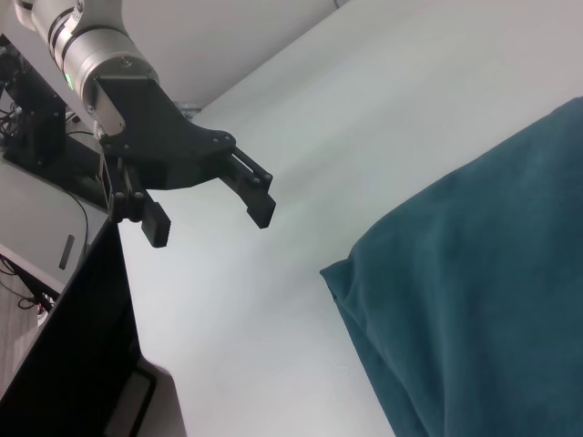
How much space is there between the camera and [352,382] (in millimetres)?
360

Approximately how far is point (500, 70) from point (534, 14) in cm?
8.9

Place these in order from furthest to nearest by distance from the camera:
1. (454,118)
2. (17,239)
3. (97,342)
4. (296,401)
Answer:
(17,239) > (97,342) > (454,118) > (296,401)

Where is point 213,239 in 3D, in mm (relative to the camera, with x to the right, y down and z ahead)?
(-86, 21, 567)

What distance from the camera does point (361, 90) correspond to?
0.623 metres

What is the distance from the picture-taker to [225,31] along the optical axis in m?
0.783

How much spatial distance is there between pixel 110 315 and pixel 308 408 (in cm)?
45.5

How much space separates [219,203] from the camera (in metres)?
0.611

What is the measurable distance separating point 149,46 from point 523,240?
58.1 centimetres

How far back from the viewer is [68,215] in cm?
161.1

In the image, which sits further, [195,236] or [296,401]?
[195,236]

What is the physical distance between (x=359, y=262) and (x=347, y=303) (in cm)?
3.6

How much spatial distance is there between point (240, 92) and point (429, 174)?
16.14 inches

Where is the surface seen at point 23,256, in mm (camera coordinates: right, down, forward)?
(-764, 102, 1552)

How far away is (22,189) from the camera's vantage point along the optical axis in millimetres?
1531

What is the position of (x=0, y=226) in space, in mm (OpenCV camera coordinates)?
(-805, 17, 1509)

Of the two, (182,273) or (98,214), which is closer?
(182,273)

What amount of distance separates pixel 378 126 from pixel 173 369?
301mm

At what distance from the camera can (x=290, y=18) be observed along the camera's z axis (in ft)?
2.653

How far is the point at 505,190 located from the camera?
39.6 centimetres

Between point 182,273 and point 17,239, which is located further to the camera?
point 17,239

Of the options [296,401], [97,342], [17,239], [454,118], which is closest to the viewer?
[296,401]

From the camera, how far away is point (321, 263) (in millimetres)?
458
